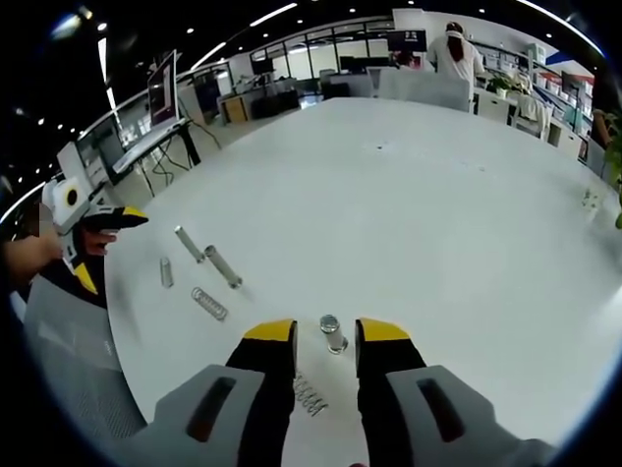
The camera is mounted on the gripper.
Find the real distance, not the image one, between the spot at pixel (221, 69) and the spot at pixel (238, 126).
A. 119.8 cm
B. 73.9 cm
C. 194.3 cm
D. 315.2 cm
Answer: C
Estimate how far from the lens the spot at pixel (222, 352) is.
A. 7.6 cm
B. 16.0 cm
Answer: B
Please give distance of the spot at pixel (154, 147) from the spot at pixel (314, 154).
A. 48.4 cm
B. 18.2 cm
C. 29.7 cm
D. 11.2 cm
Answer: A
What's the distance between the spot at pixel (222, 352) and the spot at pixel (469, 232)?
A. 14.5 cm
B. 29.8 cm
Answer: B
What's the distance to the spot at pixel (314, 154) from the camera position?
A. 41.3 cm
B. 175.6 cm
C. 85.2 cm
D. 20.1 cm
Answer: A
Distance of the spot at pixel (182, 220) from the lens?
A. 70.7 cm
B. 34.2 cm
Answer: B
